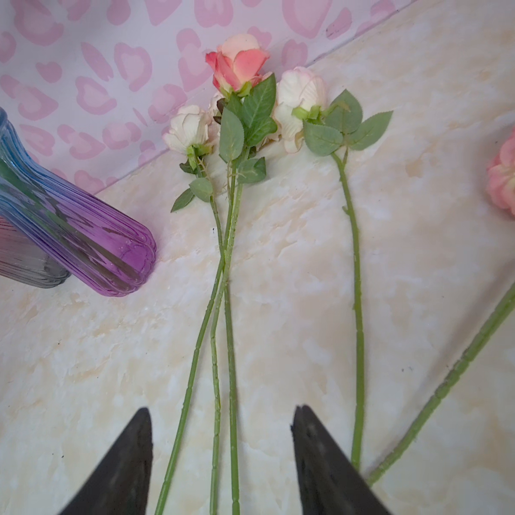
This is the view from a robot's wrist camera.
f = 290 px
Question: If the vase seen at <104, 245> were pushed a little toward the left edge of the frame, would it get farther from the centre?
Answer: yes

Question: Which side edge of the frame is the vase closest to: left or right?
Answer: left

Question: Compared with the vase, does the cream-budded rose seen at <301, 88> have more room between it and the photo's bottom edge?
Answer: yes

